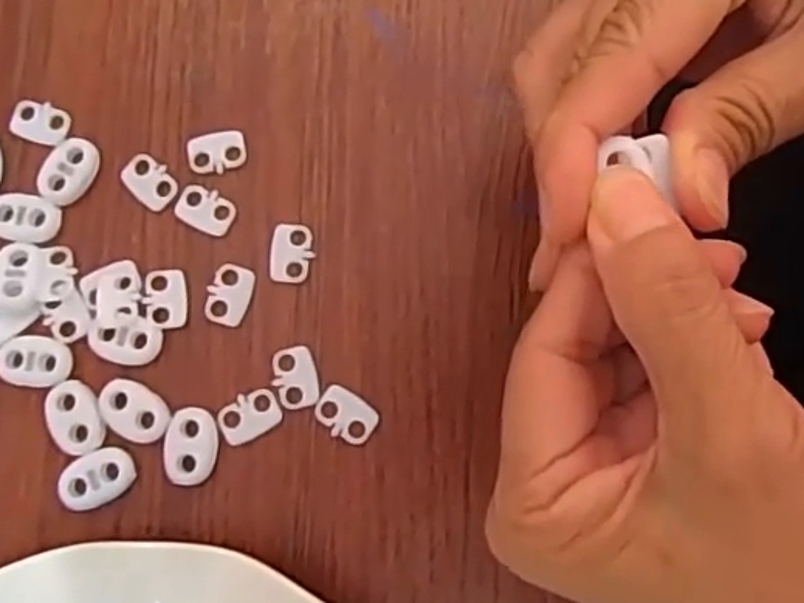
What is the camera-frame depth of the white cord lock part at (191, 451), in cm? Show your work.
Opposite edges: (191, 406), (191, 487)
Actual size across the view ≈ 2.4 cm
Size in pixels = 487 - 406 = 81 px
Focal length ≈ 870 px
Distance from the camera = focal length × actual size / size in pixels = 870 × 2.4 / 81 = 25.8 cm
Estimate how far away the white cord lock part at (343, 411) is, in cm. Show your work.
Opposite edges: (319, 398), (373, 434)
Actual size across the view ≈ 2.0 cm
Size in pixels = √((373 - 319)² + (434 - 398)²) = 65 px
Distance from the camera = focal length × actual size / size in pixels = 870 × 2.0 / 65 = 26.8 cm
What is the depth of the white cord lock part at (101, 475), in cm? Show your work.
Opposite edges: (58, 498), (133, 461)
Actual size across the view ≈ 2.5 cm
Size in pixels = √((133 - 58)² + (498 - 461)²) = 84 px
Distance from the camera = focal length × actual size / size in pixels = 870 × 2.5 / 84 = 25.9 cm
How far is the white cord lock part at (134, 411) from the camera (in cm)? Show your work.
Opposite edges: (99, 413), (171, 413)
Actual size across the view ≈ 2.2 cm
Size in pixels = 171 - 99 = 72 px
Distance from the camera = focal length × actual size / size in pixels = 870 × 2.2 / 72 = 26.6 cm
